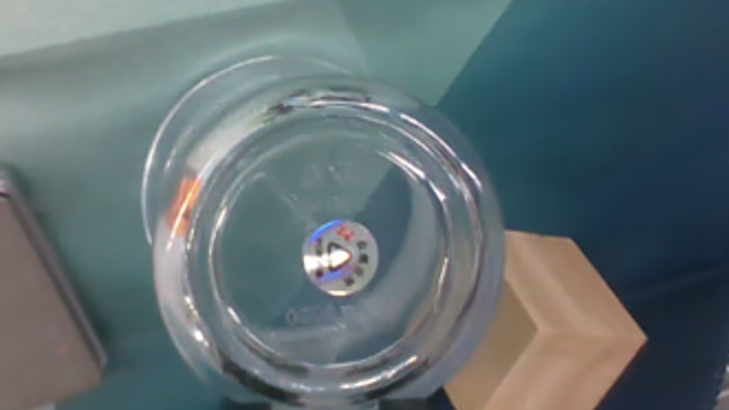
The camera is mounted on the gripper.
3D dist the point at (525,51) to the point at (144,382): 20.3 centimeters
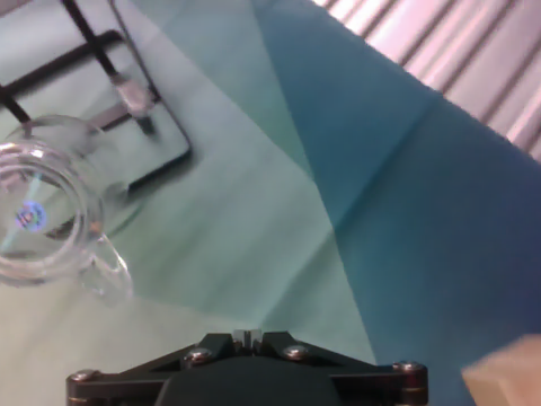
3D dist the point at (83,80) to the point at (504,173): 34.4 centimeters
